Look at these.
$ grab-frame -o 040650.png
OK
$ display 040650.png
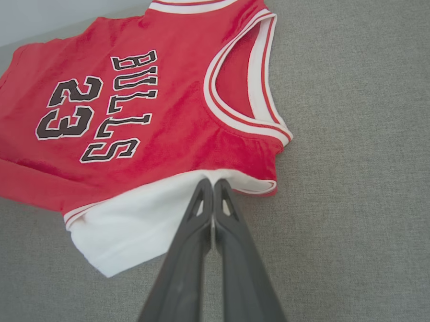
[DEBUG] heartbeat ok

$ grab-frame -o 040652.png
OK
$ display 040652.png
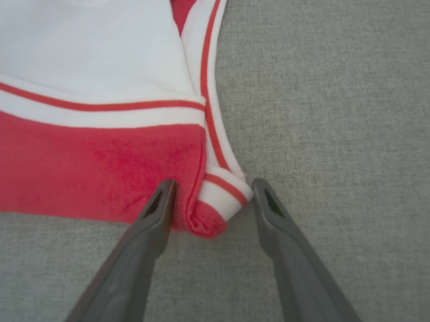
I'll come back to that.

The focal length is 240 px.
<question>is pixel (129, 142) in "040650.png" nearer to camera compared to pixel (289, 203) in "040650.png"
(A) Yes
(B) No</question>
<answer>(B) No</answer>
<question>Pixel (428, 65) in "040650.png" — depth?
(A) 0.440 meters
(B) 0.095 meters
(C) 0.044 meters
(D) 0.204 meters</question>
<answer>(D) 0.204 meters</answer>
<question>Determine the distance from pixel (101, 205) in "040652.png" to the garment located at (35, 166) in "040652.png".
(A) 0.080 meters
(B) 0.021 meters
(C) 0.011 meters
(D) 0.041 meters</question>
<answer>(D) 0.041 meters</answer>
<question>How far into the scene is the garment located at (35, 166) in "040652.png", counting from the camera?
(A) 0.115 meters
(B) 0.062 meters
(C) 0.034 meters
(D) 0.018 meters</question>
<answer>(A) 0.115 meters</answer>
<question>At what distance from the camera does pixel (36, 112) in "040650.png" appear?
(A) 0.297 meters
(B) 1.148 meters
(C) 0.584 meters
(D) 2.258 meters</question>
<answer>(A) 0.297 meters</answer>
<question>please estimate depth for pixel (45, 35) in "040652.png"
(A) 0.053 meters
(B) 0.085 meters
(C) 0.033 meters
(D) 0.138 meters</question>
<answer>(D) 0.138 meters</answer>
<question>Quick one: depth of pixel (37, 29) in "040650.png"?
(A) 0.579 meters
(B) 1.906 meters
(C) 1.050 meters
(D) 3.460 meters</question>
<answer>(A) 0.579 meters</answer>
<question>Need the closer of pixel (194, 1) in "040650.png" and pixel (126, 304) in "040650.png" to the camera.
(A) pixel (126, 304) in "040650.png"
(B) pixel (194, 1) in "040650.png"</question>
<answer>(A) pixel (126, 304) in "040650.png"</answer>
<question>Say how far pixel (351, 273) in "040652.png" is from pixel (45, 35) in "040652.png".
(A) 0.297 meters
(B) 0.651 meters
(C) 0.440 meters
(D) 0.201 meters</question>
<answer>(D) 0.201 meters</answer>
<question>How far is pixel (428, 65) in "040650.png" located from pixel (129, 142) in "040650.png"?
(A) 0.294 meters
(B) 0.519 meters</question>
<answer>(A) 0.294 meters</answer>
